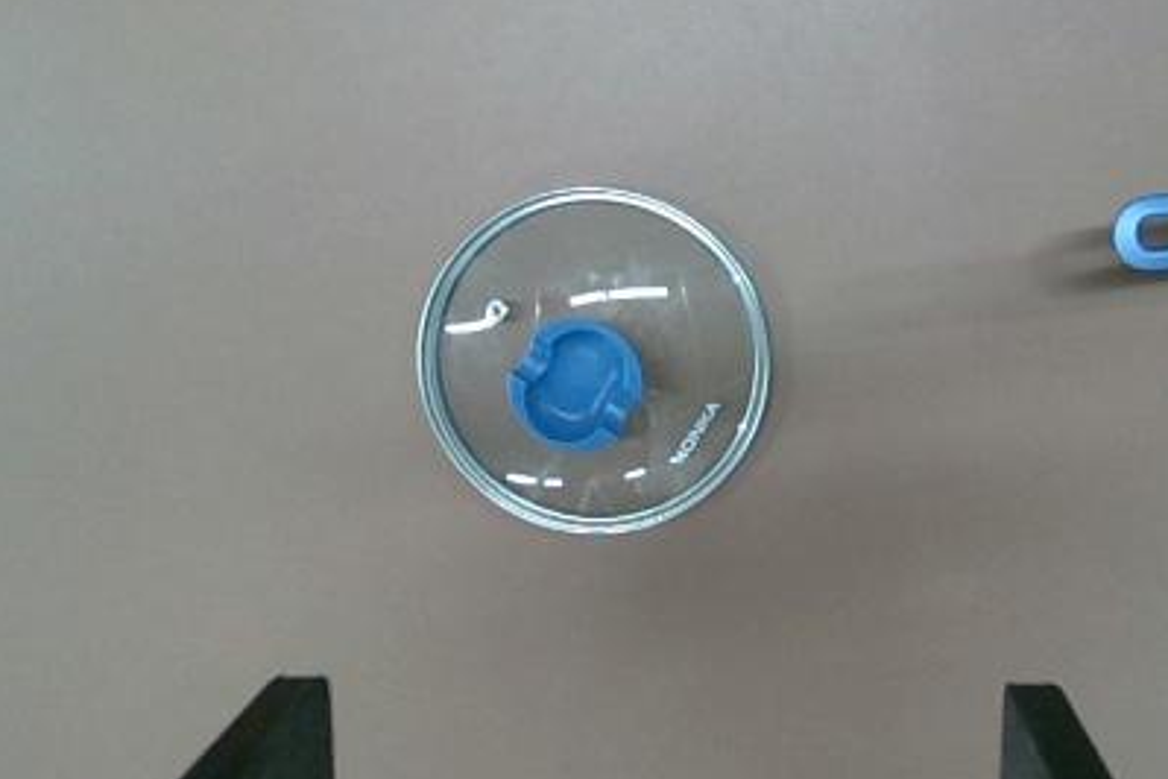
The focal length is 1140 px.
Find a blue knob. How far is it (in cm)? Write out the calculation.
Pixel: (575, 388)
Edge pixels: (544, 443), (607, 327)
Size in pixels = sqrt((607 - 544)^2 + (443 - 327)^2) = 132 px
Physical size ≈ 6.0 cm
Distance = focal length * physical size / size in pixels = 1140 * 6.0 / 132 = 51.8 cm
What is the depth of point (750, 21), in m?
0.537
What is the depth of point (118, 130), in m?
0.550
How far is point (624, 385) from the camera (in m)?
0.512
